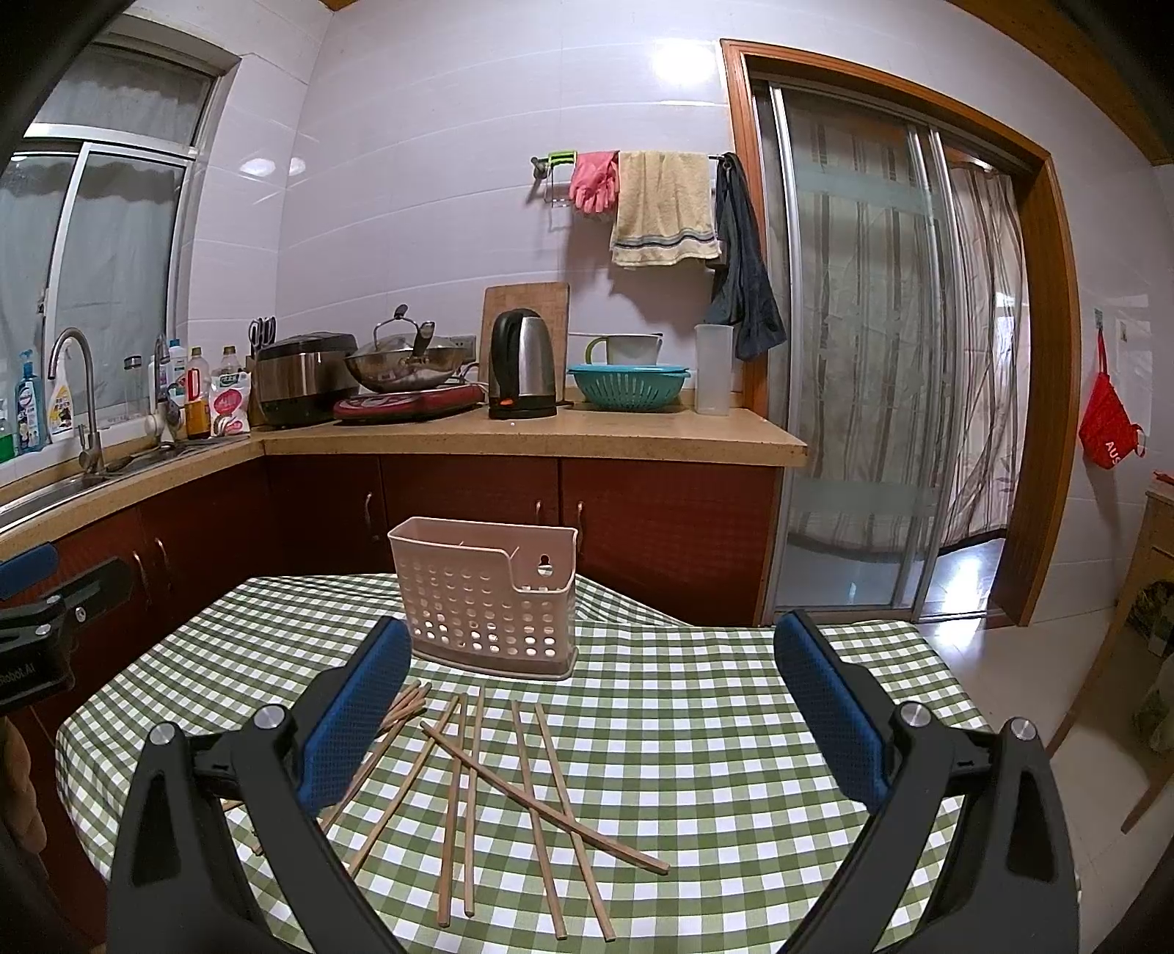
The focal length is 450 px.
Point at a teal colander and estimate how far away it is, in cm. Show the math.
Pixel: (609, 385)
Endpoints: (578, 387), (680, 389)
Size in the image = sqrt((680 - 578)^2 + (389 - 387)^2) = 102 px
Actual size: about 23.9 cm
Distance = focal length * actual size / size in the image = 450 * 23.9 / 102 = 105.4 cm
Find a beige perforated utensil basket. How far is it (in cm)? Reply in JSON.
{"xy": [486, 594], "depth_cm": 40.6}
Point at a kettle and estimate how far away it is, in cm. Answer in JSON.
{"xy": [519, 346], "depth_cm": 86.6}
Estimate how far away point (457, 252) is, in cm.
121.0
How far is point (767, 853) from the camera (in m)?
0.22
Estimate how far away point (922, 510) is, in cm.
134.6
